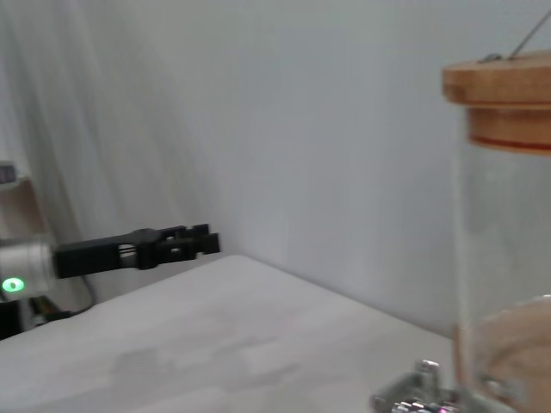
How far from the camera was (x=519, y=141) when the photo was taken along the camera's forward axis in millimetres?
221

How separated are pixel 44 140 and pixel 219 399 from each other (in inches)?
56.56

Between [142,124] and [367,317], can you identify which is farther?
[142,124]

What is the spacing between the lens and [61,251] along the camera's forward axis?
44.1 cm

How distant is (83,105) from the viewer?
131.7cm

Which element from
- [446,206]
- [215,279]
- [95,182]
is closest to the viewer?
[446,206]

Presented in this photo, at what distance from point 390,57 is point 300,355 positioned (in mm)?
339

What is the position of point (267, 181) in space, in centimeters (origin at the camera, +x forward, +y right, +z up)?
(78.4, -2.1, 3.9)

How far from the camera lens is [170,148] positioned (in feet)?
3.306

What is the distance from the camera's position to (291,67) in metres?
0.664

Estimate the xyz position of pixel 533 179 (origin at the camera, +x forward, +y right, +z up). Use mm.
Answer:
(330, 158, 18)

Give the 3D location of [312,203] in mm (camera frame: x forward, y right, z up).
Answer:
(716, 42, 6)

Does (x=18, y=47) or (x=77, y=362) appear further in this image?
(x=18, y=47)

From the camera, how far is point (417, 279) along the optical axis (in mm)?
603

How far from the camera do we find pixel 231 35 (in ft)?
2.445

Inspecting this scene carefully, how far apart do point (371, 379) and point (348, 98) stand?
1.014 feet

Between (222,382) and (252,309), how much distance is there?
0.163 metres

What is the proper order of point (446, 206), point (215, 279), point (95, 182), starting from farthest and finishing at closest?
point (95, 182), point (215, 279), point (446, 206)

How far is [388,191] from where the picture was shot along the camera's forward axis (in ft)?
1.959

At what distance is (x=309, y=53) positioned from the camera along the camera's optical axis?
0.631m

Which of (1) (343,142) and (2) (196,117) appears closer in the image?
(1) (343,142)

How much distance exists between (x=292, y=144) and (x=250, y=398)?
1.108ft

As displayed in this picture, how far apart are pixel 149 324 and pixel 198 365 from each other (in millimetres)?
141
